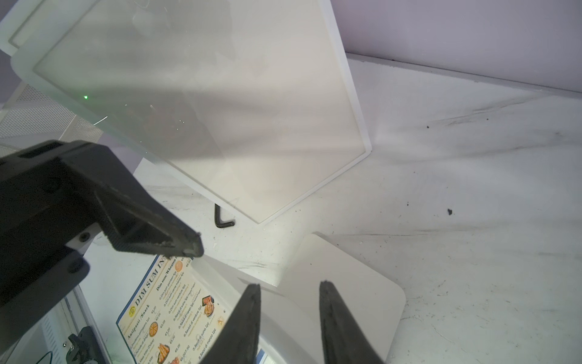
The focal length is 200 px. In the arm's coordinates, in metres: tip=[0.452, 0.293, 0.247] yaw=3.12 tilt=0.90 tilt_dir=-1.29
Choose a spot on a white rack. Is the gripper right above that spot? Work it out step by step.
White rack: pixel (353, 283)
Where the gripper would land: (343, 276)
Gap right in the picture ≈ 0.012 m
Gap up in the picture ≈ -0.009 m
Picture right, in the arm's axes = (cos(yaw), sin(yaw)) = (cos(3.12), sin(3.12)) = (-1.000, 0.022)
Picture up, in the arm's axes = (-sin(yaw), cos(yaw)) = (-0.022, -1.000)
Move = gap right × picture right + gap up × picture up = 0.012 × (-1.000, 0.022) + (-0.009) × (-0.022, -1.000) = (-0.012, 0.009) m
Target = tip + move = (0.452, 0.293) + (-0.012, 0.009) = (0.440, 0.302) m
Distance to move = √((-0.012)² + 0.009²) = 0.015 m
Lined up (within 0.02 m)? 0.015 < 0.02, so yes
